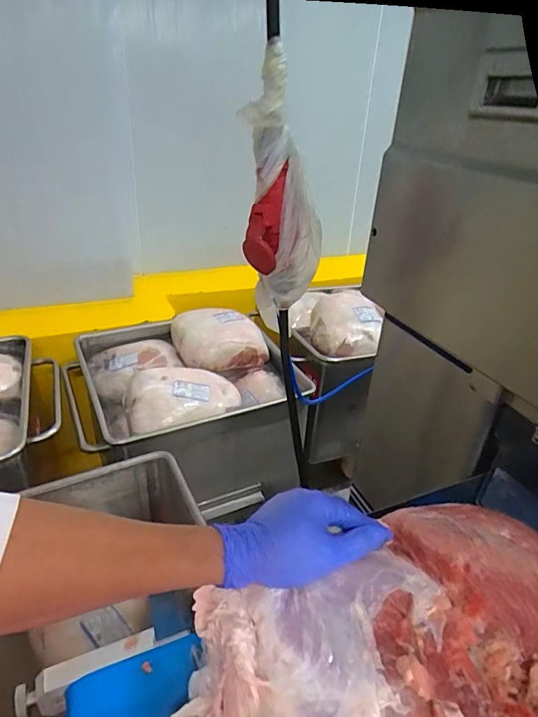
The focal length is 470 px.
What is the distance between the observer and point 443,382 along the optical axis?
0.973 meters

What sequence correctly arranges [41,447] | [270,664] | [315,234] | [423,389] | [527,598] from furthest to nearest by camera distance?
[41,447] → [423,389] → [315,234] → [527,598] → [270,664]

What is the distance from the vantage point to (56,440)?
1390mm

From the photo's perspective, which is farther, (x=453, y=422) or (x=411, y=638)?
(x=453, y=422)

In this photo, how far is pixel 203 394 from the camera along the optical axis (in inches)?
53.59

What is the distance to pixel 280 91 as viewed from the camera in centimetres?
57.0

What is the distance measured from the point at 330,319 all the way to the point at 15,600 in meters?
1.424

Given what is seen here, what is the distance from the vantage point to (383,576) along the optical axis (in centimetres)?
40.4

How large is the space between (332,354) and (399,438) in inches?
23.17

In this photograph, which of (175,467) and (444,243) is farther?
(175,467)

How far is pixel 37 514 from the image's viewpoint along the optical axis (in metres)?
0.341

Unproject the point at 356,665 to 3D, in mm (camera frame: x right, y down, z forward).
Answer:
(65, 230, 349)

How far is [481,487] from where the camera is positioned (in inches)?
25.66

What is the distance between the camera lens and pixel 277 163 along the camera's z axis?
0.601 m

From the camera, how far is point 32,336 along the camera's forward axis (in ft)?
5.583

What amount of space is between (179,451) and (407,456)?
0.645 m

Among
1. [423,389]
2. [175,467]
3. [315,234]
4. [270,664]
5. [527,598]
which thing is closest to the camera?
[270,664]

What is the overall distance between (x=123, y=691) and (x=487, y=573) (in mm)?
389

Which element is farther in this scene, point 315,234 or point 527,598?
point 315,234

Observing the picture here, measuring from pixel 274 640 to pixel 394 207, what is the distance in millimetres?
564

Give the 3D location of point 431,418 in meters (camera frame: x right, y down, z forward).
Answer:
(0.360, 0.132, 1.032)

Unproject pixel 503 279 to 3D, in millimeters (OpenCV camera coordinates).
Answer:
(402, -136, 800)

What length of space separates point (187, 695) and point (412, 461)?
2.506 feet
